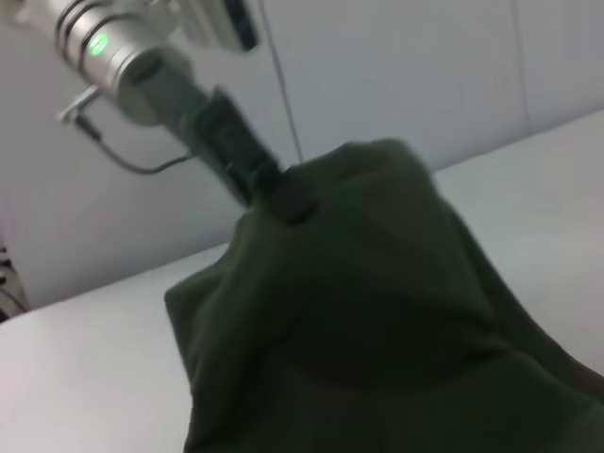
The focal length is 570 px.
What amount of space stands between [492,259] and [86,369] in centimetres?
38.4

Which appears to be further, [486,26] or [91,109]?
[486,26]

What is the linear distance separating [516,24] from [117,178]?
638 mm

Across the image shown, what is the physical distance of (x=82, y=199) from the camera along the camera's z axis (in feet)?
2.409

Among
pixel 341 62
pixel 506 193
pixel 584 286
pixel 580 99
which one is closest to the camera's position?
pixel 584 286

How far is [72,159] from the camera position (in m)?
0.719

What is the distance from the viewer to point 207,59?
753mm

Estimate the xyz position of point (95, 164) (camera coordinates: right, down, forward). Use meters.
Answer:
(-0.269, -0.082, 0.731)

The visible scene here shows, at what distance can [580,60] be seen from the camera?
0.943 metres

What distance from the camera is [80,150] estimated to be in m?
0.721

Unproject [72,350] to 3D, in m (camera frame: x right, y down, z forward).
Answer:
(-0.230, 0.119, 0.564)

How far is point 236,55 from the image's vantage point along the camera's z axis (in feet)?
2.496

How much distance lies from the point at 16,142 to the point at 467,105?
0.637 meters

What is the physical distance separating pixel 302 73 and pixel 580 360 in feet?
1.827

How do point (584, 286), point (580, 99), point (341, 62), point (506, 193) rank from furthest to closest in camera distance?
point (580, 99) → point (341, 62) → point (506, 193) → point (584, 286)

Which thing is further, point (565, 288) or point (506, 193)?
point (506, 193)

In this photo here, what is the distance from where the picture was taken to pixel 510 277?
49.3 cm

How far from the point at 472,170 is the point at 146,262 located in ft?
1.564

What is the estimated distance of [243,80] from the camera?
77.3 cm

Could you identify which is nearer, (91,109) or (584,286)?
(584,286)

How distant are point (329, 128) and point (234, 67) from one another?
0.160m

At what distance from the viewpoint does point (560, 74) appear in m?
0.936

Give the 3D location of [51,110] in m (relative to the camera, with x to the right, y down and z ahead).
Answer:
(-0.310, -0.143, 0.698)
